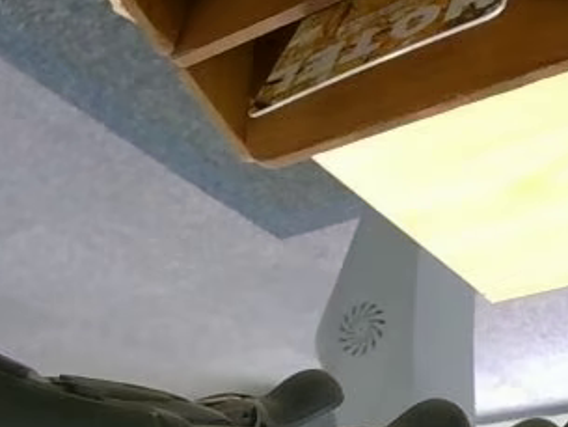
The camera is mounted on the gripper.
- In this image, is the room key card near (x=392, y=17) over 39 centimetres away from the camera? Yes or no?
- no
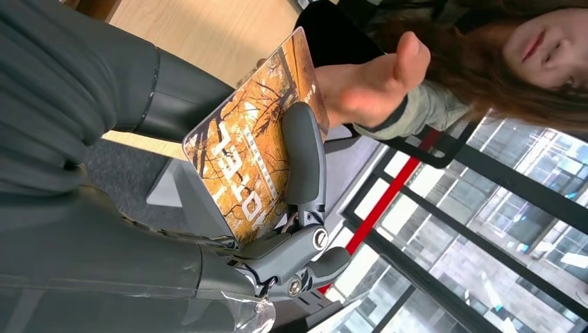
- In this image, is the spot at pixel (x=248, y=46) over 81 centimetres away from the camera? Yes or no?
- no
